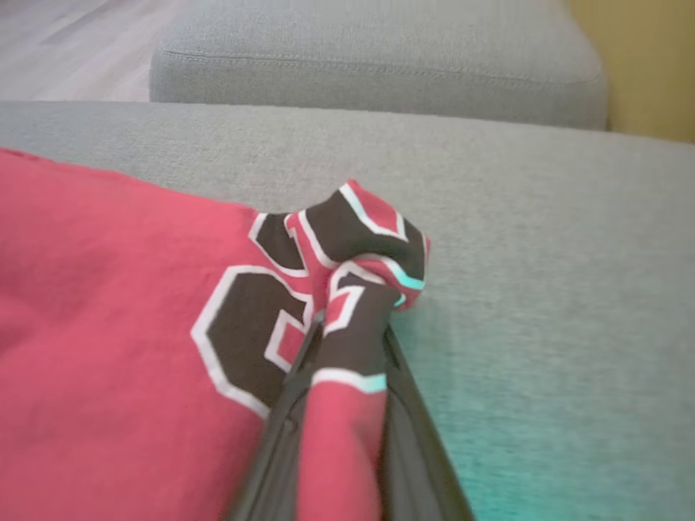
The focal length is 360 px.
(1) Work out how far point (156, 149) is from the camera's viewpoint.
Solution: 20.5 cm from the camera.
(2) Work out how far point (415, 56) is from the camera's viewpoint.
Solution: 39.2 cm from the camera.
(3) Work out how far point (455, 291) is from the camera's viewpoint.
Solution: 13.8 cm from the camera.
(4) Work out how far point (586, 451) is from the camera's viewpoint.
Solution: 10.1 cm from the camera.
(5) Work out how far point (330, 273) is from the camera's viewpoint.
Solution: 10.0 cm from the camera.
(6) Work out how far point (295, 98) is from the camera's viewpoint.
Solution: 41.0 cm from the camera.
